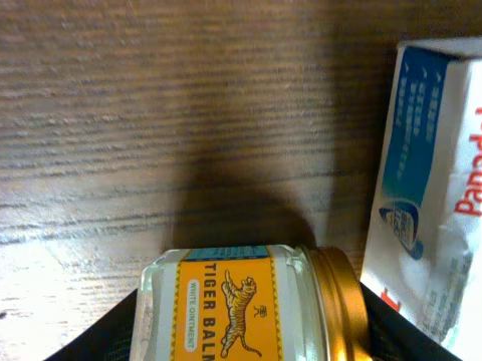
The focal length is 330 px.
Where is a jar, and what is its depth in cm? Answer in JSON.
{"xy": [257, 302], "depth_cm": 7.1}
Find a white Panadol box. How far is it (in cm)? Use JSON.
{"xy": [469, 262], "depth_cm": 6.9}
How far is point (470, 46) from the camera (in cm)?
6.4
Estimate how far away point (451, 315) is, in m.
0.076
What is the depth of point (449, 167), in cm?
6.2
